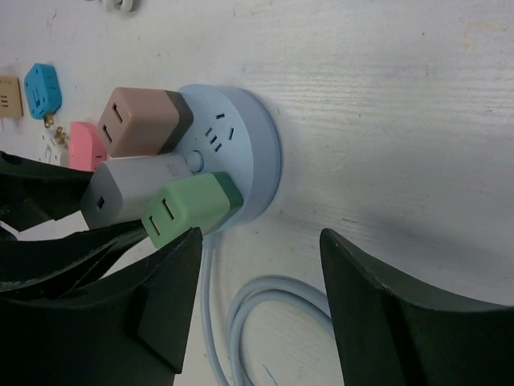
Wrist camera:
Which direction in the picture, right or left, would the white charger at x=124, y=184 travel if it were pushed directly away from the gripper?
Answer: left
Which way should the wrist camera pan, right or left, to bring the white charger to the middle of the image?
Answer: left
